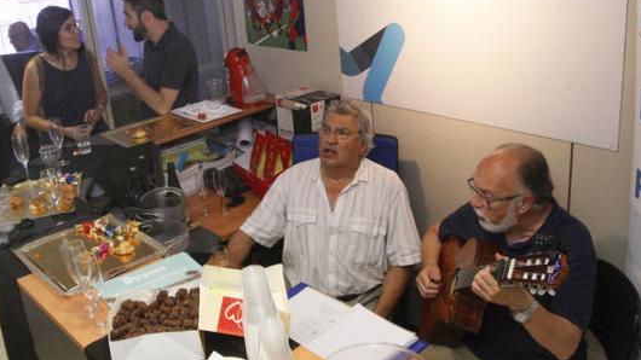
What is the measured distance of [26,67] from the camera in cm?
428

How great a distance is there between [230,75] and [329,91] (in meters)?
0.67

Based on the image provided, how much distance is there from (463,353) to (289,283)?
791mm

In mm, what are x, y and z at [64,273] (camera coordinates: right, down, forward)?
(-795, 292, 2155)

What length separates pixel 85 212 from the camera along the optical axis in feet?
8.83

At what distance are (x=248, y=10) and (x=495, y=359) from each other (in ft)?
8.98

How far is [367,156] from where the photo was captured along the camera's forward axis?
3.27 metres

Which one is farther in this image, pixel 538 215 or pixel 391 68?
pixel 391 68

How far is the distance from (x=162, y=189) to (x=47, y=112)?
1368mm

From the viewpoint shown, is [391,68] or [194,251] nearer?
[194,251]

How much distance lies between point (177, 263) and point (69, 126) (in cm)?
240

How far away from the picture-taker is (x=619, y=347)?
7.68 feet

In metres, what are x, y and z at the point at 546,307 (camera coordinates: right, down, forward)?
(0.74, 0.42, 2.28)

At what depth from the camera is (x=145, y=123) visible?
3.87 meters

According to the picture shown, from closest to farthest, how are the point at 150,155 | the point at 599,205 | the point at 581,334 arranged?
the point at 581,334, the point at 599,205, the point at 150,155

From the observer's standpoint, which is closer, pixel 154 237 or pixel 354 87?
pixel 154 237

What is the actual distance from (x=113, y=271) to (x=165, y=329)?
507 millimetres

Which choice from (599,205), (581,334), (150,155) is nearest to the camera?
(581,334)

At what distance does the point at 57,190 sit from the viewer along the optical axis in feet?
9.06

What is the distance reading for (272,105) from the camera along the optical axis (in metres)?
4.08

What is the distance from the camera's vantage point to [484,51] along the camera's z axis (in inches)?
117

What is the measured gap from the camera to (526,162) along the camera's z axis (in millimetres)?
2345

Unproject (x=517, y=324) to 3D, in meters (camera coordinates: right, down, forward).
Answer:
(0.68, 0.50, 2.40)
